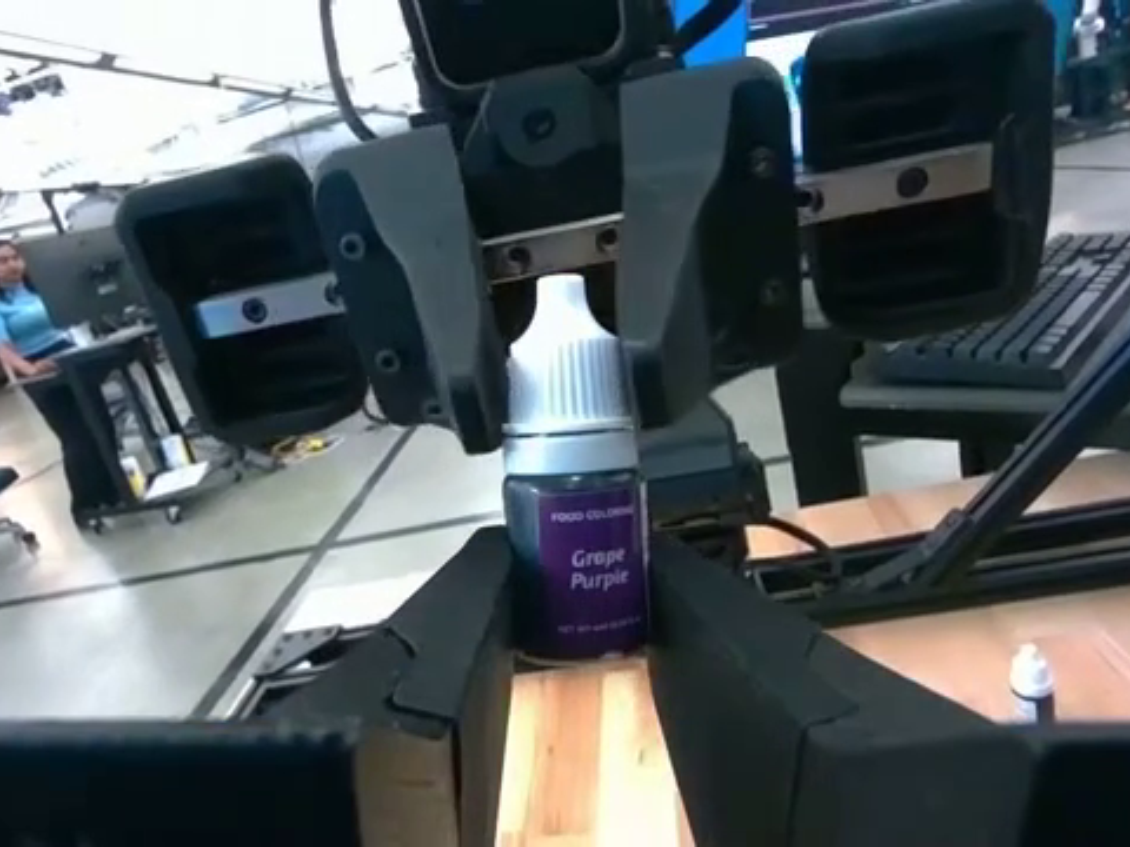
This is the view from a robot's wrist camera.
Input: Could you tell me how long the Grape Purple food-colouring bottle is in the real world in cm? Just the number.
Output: 5.2
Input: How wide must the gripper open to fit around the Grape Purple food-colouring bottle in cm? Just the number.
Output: 1.6
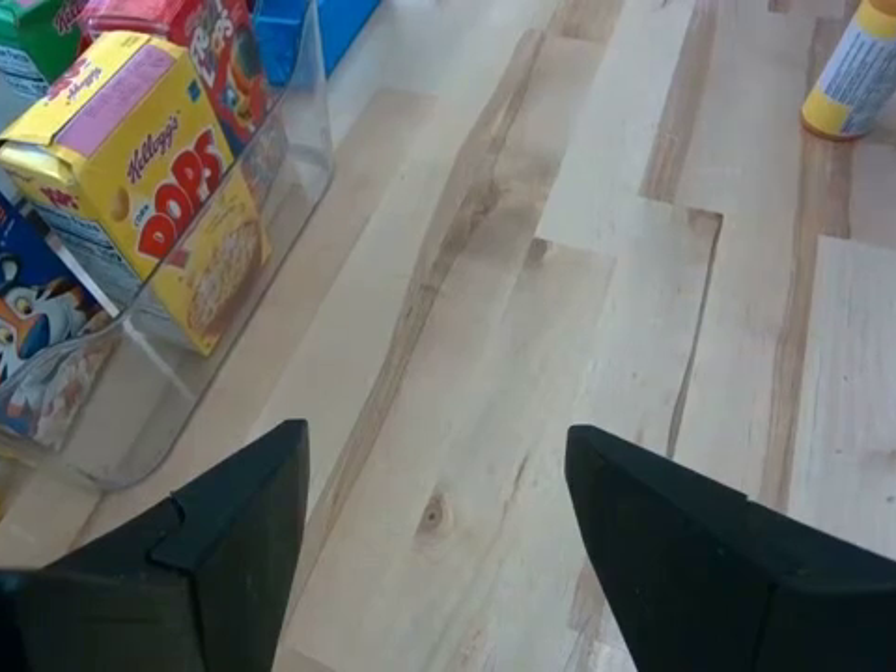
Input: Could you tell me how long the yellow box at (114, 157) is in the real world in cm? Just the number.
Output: 12.4
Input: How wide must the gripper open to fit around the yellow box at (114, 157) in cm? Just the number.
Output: 7.7
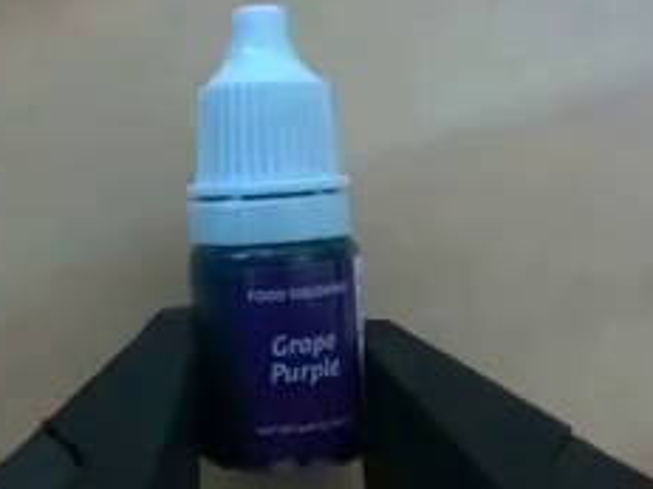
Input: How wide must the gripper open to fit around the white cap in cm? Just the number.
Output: 1.5
